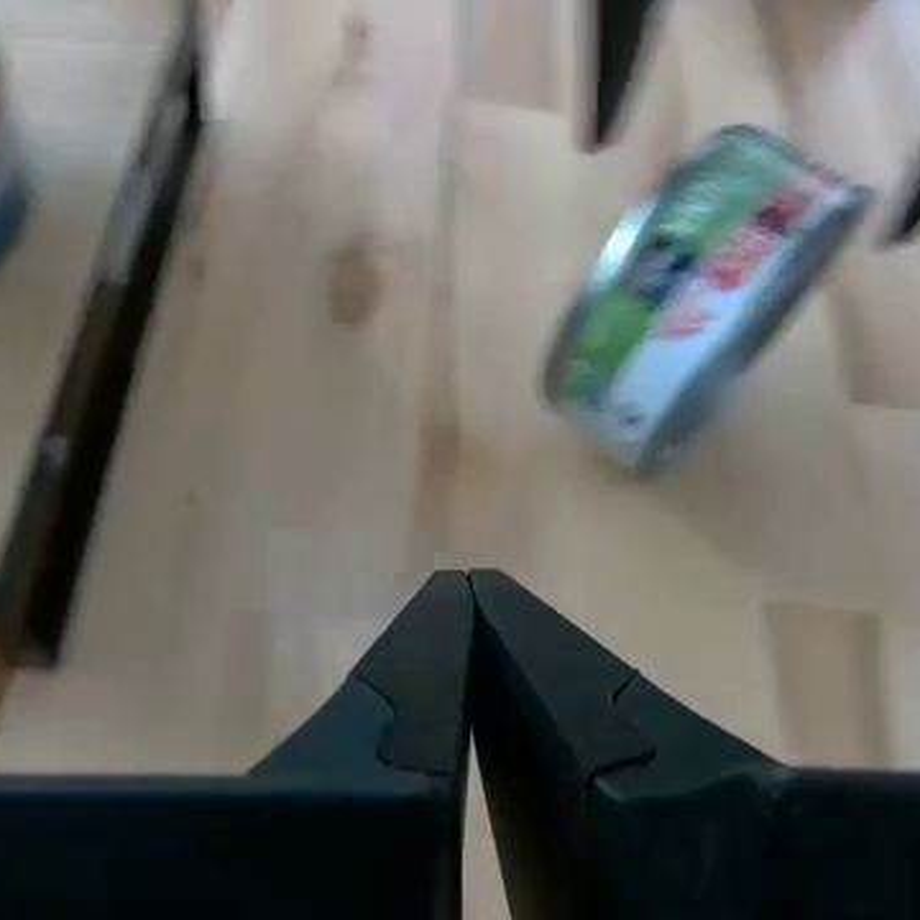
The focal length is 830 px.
The depth of the black frame rail at (11, 599) is 16.9 centimetres.
Relative to the gripper's fingertips, the salmon tin at (714, 256) is positioned 5.8 centimetres to the right, 3.7 centimetres up and 8.7 centimetres forward.
Relative to the jaws, the side-to-side position of the black frame rail at (11, 599) is 9.0 centimetres to the left.
